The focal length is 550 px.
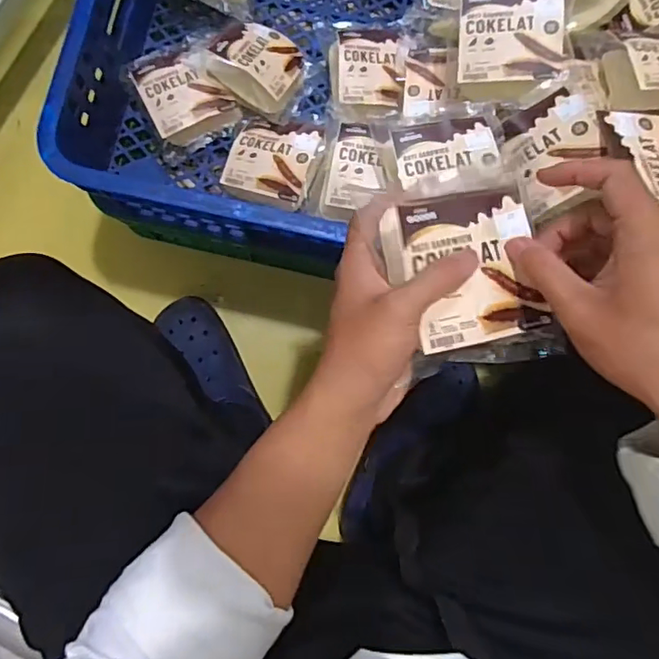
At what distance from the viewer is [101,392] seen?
422 millimetres

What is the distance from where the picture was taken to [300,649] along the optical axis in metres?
0.407

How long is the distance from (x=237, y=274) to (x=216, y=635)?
19.18 inches

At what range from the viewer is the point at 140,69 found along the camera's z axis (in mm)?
539

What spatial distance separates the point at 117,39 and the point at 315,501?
18.98 inches

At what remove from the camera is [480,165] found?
482 mm

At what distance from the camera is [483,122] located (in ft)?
1.593

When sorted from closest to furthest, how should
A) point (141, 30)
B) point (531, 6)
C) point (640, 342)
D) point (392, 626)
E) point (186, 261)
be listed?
point (640, 342)
point (392, 626)
point (531, 6)
point (141, 30)
point (186, 261)

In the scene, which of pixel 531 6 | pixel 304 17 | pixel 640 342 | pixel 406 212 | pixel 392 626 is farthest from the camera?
pixel 304 17

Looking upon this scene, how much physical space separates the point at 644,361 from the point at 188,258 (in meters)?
0.561

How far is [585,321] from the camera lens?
30.4 centimetres

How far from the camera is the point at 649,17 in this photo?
0.531 m

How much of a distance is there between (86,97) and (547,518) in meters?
0.531

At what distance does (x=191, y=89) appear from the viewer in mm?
540

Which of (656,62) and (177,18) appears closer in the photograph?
(656,62)

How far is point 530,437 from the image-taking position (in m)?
0.453

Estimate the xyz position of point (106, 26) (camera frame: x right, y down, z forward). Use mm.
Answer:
(-219, -297, 484)

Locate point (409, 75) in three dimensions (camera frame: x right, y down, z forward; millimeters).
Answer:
(84, -272, 561)

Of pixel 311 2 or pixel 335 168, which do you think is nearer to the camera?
pixel 335 168

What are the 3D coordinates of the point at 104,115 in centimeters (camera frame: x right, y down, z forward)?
(-23.9, -22.7, 53.7)

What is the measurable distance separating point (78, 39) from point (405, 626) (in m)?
0.540

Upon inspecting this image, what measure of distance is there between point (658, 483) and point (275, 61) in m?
0.481

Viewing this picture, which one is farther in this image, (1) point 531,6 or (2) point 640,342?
(1) point 531,6
